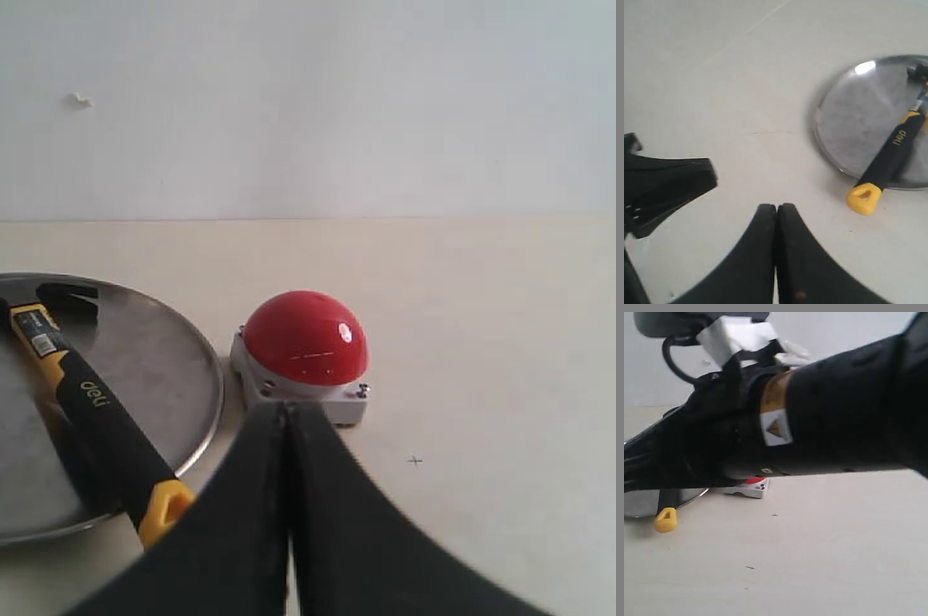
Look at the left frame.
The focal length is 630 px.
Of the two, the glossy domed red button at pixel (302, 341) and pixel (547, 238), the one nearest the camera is the glossy domed red button at pixel (302, 341).
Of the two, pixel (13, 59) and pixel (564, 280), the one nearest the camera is pixel (13, 59).
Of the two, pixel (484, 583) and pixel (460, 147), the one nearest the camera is pixel (484, 583).
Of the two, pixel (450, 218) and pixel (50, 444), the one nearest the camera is pixel (50, 444).
